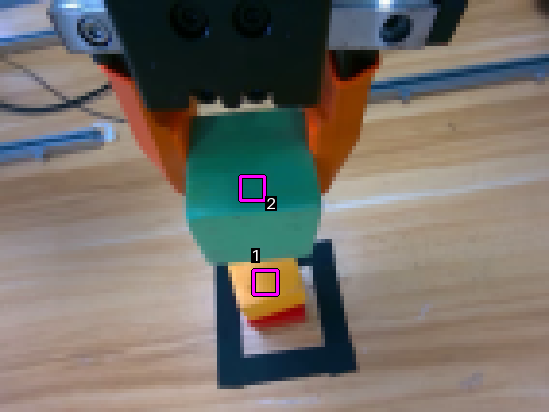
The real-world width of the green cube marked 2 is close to 4.2 centimeters.
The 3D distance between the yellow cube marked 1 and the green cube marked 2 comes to 10.6 centimeters.
